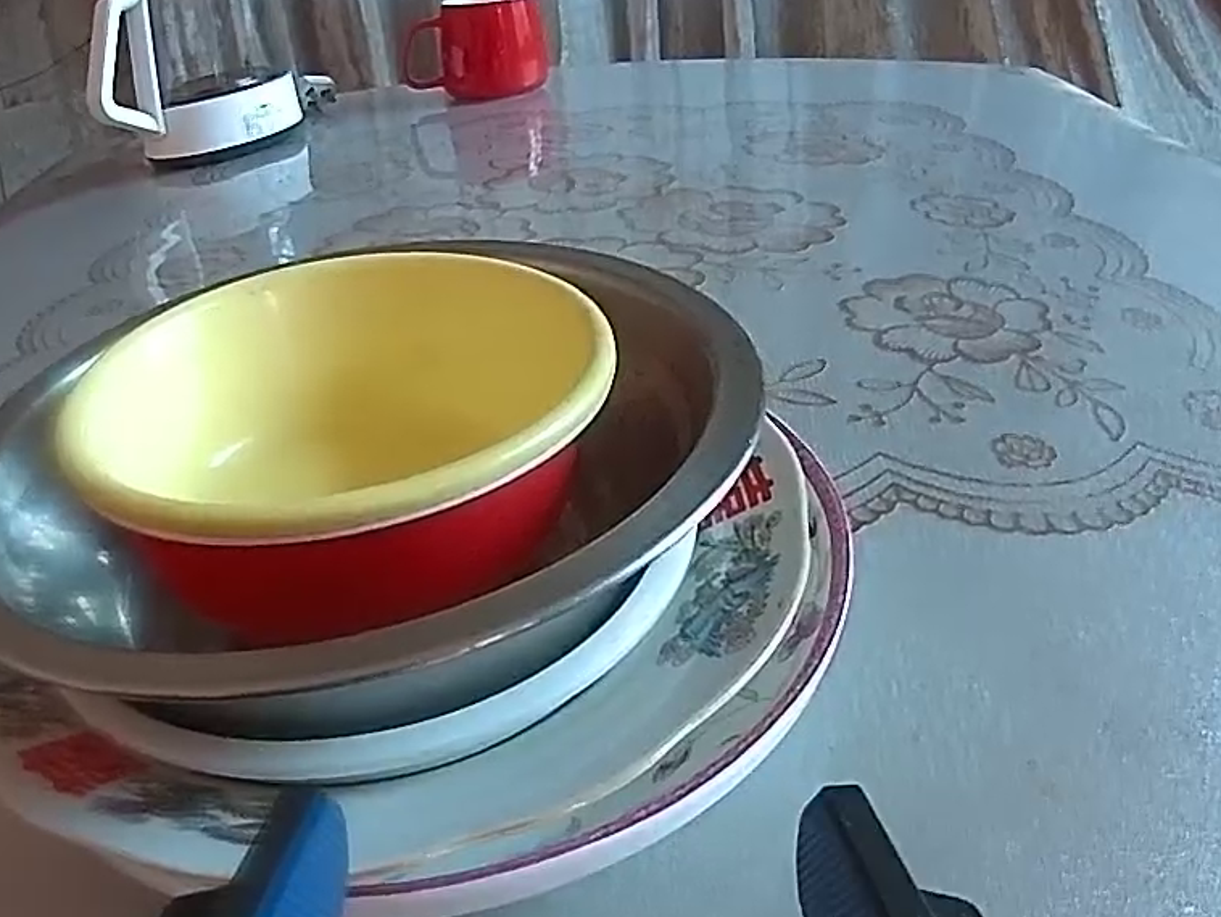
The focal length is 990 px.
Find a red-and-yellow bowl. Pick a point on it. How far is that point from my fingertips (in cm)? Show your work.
Where the fingertips would meet: at (577, 812), depth ≈ 12.9 cm
Red-and-yellow bowl: at (335, 442), depth ≈ 23.3 cm
Ahead = object depth − fingertip depth = 23.3 − 12.9 = 10.4 cm
Right of the fingertips ≈ -5.7 cm
Down from the fingertips ≈ -6.0 cm
Distance = √(ahead² + right² + down²) = √(10.4² + (-5.7)² + (-6.0)²) = 13.3 cm
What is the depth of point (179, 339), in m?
0.217
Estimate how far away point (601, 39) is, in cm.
176.3
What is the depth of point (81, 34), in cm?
176.8
